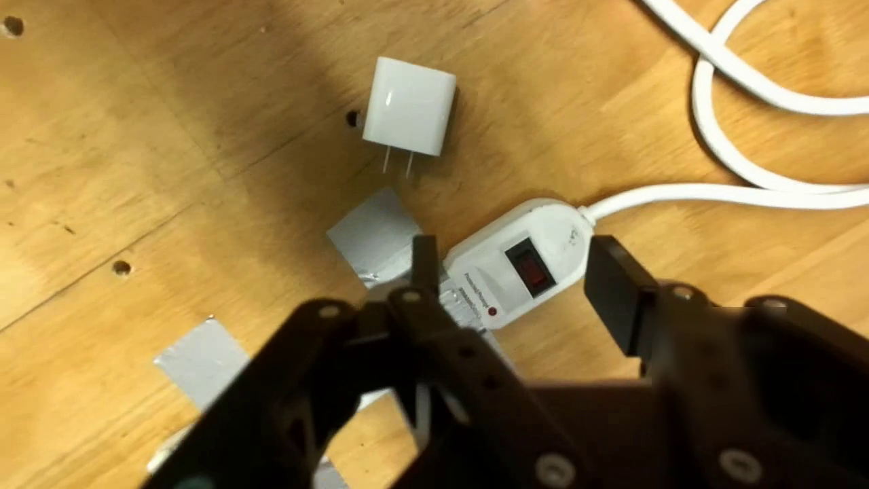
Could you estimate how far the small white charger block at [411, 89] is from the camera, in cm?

Roughly 25.4 centimeters from the viewpoint.

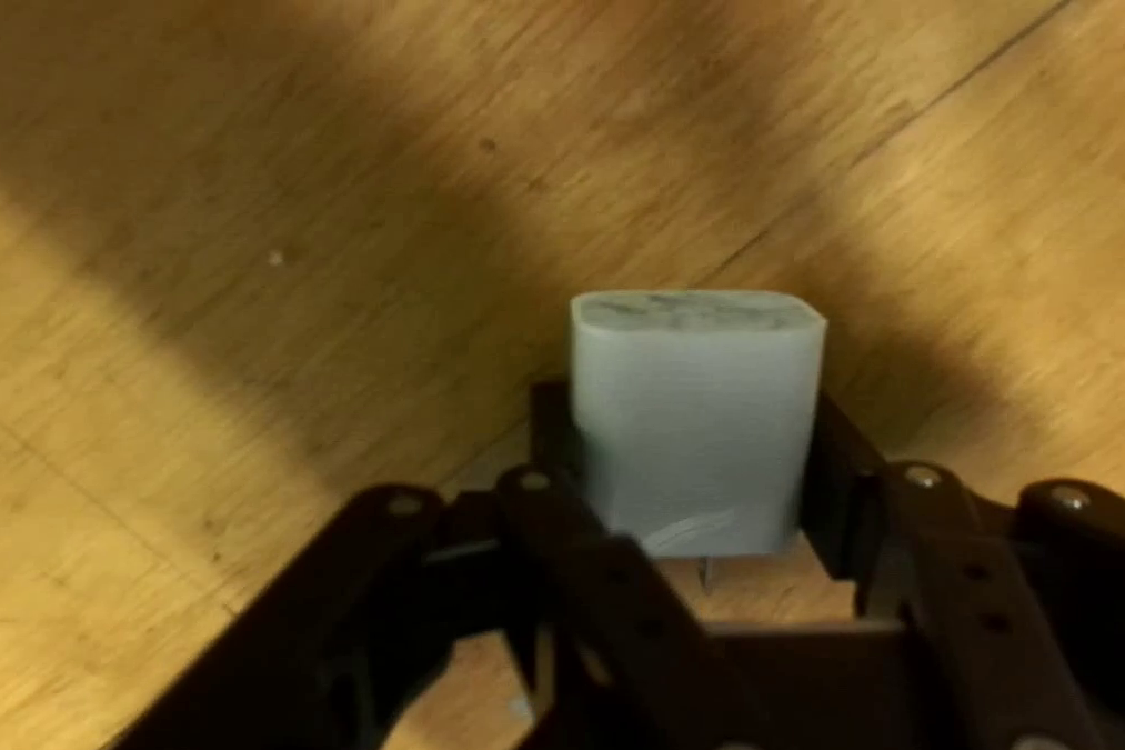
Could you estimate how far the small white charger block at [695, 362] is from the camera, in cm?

Roughly 13.4 centimeters from the viewpoint.

